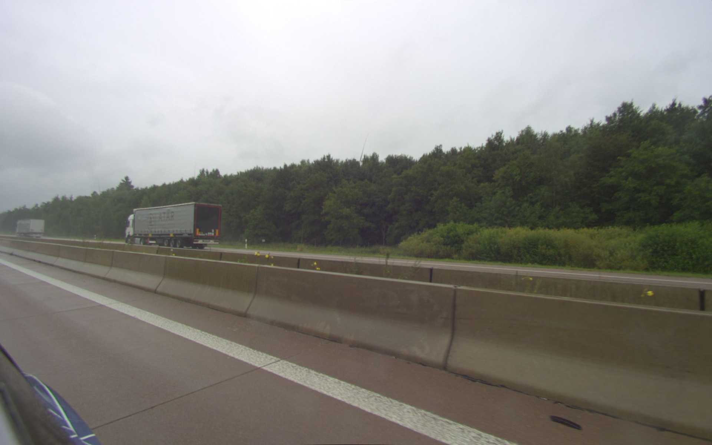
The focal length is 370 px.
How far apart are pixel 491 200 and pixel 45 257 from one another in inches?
1600

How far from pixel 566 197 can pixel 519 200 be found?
4572 mm

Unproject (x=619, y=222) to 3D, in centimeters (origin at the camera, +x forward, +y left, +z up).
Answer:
(3416, -2483, -11)

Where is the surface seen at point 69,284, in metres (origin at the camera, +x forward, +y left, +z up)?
(9.73, 7.38, -1.63)

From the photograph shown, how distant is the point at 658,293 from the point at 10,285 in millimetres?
13862

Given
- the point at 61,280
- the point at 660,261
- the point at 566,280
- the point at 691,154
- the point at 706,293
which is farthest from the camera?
the point at 691,154

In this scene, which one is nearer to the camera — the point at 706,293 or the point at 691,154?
the point at 706,293

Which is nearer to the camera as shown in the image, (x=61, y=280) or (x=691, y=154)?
(x=61, y=280)

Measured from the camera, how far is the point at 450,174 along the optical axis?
4785 centimetres

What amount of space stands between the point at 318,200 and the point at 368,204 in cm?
863

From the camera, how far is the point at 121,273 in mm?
9949

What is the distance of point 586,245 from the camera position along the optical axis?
73.2 feet

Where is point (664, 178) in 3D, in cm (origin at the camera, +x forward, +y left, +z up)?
(3269, -2776, 371)

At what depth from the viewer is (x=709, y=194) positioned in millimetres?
29396

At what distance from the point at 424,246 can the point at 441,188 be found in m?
20.8

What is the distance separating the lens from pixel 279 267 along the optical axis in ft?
30.2

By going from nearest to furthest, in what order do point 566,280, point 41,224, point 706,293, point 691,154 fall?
1. point 706,293
2. point 566,280
3. point 691,154
4. point 41,224

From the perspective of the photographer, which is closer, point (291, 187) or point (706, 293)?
point (706, 293)

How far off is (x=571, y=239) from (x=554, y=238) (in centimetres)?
107

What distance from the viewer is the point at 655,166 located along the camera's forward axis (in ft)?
106

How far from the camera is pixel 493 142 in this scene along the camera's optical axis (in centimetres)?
5733

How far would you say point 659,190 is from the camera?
32.1 metres

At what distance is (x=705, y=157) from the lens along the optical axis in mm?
35840
